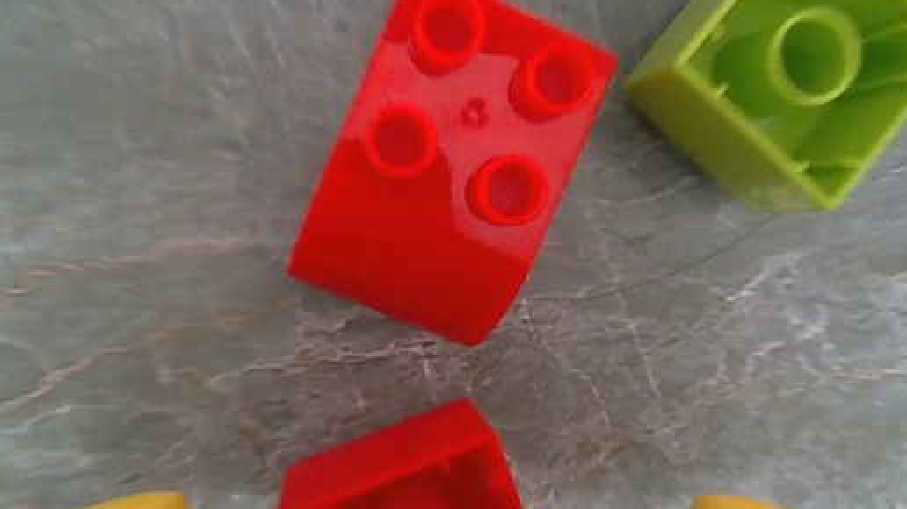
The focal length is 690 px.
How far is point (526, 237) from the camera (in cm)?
9.6
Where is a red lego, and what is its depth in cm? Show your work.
Position in the image: (464, 130)
Edges: (388, 313), (516, 9)
Apparent size = sqrt((516 - 388)**2 + (313 - 9)**2) = 330 px
Real size ~ 4.6 cm
Depth = focal length * real size / apparent size = 690 * 4.6 / 330 = 9.6 cm
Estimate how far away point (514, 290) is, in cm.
9.8
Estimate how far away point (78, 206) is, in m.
0.107
